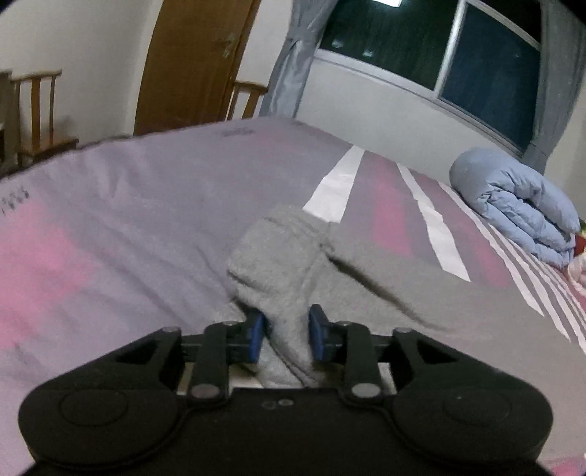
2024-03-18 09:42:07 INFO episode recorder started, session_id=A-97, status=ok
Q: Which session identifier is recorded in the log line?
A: The session identifier is A-97.
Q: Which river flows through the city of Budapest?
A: The Danube flows through Budapest.
Q: Is the door seen at (x=194, y=62) less than 2.9 m from the camera? Answer in JSON.
A: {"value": true}
Q: From where this photo was taken, how far away is the rolled light-blue duvet seen at (x=519, y=208) (metres)? No need to be exact. Answer in JSON.
A: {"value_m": 0.65}
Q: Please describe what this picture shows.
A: The picture shows a black gripper at a grey cloth on a surface covered with striped purple, pink and white fabric, with a curtained window, wooden chairs and a brown door in the background.
Q: The point at (x=100, y=291) is how far from the camera (metres)? No need to be exact. Answer in JSON.
A: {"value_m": 0.14}
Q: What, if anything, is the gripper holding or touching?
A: A bunched grey cloth.
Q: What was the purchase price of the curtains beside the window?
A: The photo cannot show that.
